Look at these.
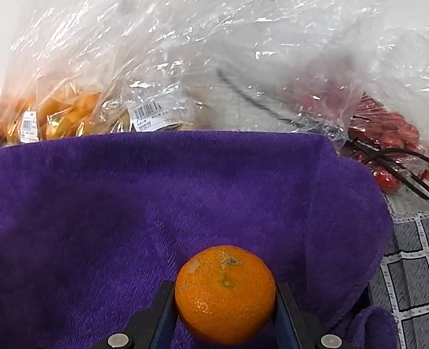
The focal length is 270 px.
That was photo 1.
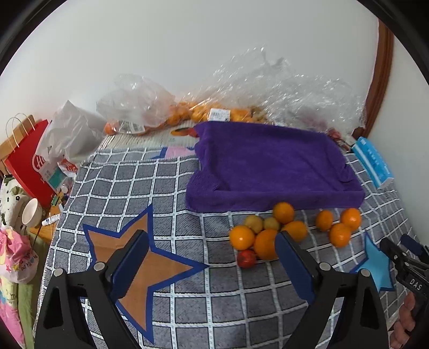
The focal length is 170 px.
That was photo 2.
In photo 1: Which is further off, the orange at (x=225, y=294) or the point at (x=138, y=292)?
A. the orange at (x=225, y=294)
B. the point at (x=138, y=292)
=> B. the point at (x=138, y=292)
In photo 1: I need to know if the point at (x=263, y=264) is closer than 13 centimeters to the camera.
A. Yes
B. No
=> A. Yes
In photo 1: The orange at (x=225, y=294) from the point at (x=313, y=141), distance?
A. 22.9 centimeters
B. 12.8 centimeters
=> B. 12.8 centimeters
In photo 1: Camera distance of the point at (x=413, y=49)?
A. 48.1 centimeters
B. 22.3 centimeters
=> B. 22.3 centimeters
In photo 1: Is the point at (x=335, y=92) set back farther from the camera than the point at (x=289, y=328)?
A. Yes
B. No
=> A. Yes
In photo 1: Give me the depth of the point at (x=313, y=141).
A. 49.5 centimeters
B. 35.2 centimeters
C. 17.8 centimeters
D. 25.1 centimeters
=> C. 17.8 centimeters
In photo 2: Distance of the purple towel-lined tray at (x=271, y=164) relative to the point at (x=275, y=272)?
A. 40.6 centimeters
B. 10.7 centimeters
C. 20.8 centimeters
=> C. 20.8 centimeters
